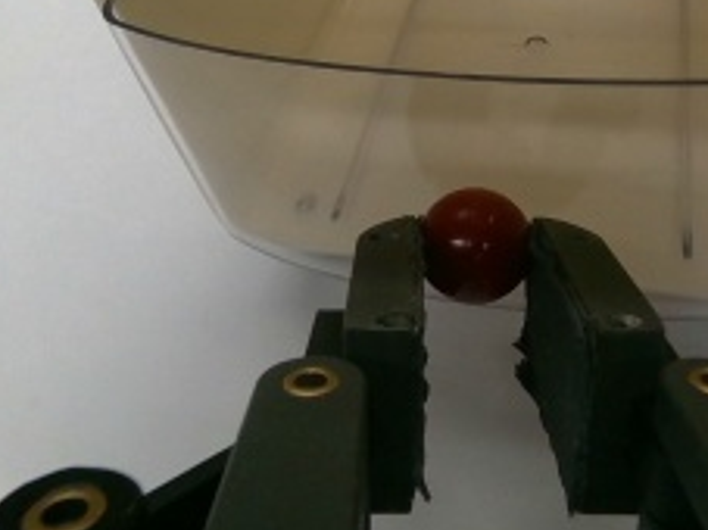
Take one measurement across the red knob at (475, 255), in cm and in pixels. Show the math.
Physical size ≈ 1.8 cm
Edge pixels: (475, 188), (475, 303)
Size in the image = 303 - 188 = 115 px
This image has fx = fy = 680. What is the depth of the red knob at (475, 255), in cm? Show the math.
Distance = focal length · physical size / size in the image = 680 · 1.8 / 115 = 10.6 cm
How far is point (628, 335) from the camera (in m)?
0.072
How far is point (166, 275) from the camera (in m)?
0.179
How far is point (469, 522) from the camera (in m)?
0.134
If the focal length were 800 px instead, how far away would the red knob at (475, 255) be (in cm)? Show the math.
Distance = focal length · physical size / size in the image = 800 · 1.8 / 115 = 12.5 cm
